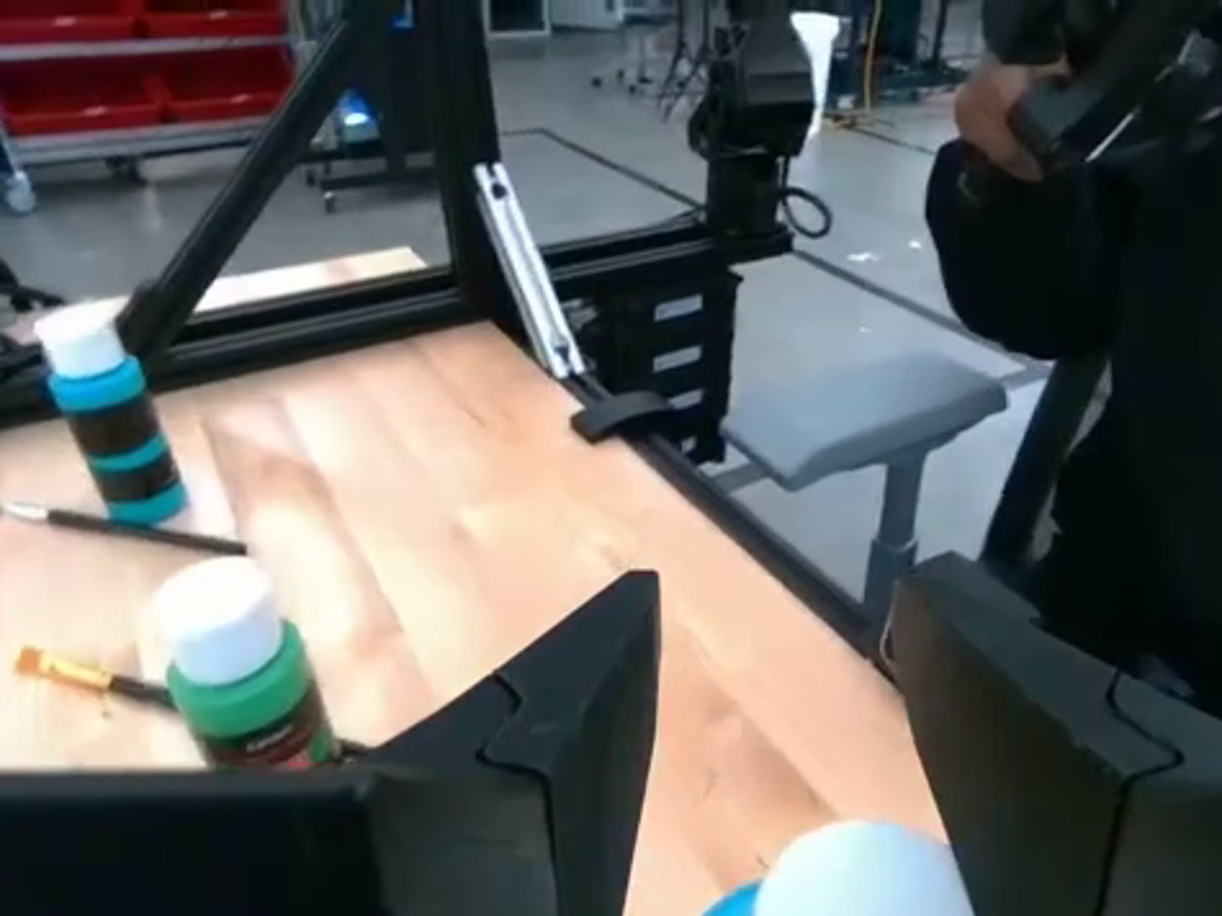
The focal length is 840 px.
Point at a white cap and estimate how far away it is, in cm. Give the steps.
Pixel: (217, 616)
Opposite edges: (197, 563), (243, 678)
Apparent size = √((243 − 197)² + (678 − 563)²) = 124 px
Physical size ≈ 3.3 cm
Depth = focal length × physical size / apparent size = 840 × 3.3 / 124 = 22.4 cm
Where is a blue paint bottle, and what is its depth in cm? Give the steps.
Pixel: (96, 376)
Opposite edges: (61, 309), (161, 518)
Apparent size = √((161 − 61)² + (518 − 309)²) = 232 px
Physical size ≈ 10.2 cm
Depth = focal length × physical size / apparent size = 840 × 10.2 / 232 = 36.9 cm
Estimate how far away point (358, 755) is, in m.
0.29
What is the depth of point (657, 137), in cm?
435.6
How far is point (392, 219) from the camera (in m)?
3.36
